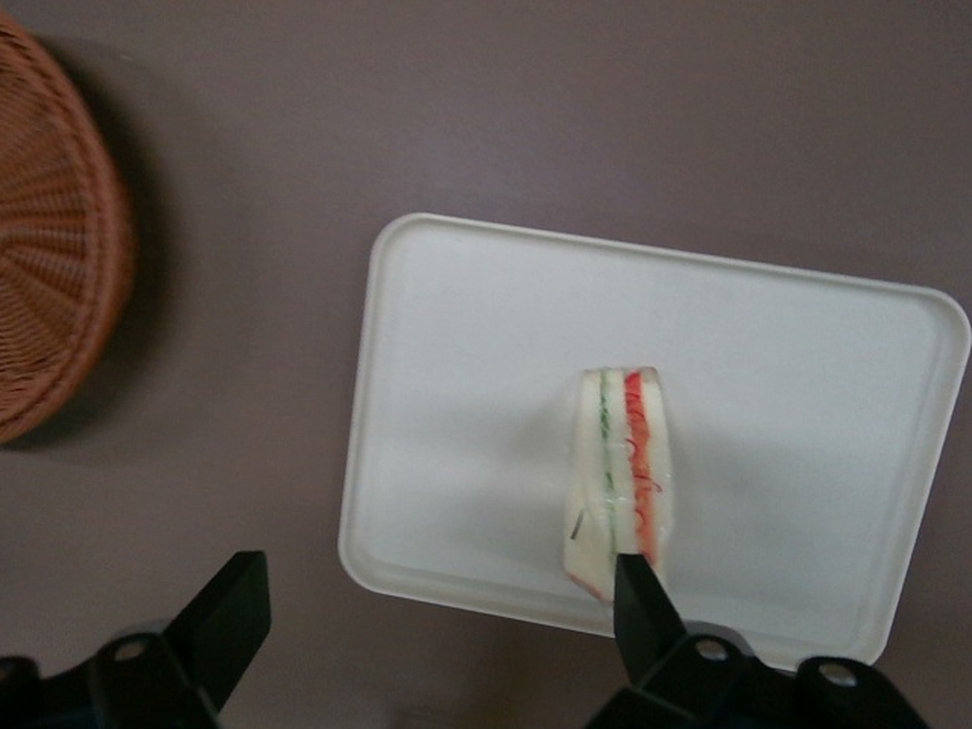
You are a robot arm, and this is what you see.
Left/right offset of the sandwich @ column 621, row 494 with respect to the end effector in cm? Return JSON. Use signs: + is right.
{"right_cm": 9.1}

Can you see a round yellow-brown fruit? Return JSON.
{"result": false}

Give the pixel coordinates of the reddish-brown woven basket. Return JSON.
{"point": [53, 258]}

What advance is still needed to bring the fingertips level with the cream tray @ column 456, row 380 in cm? Return JSON.
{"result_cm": 24.2}

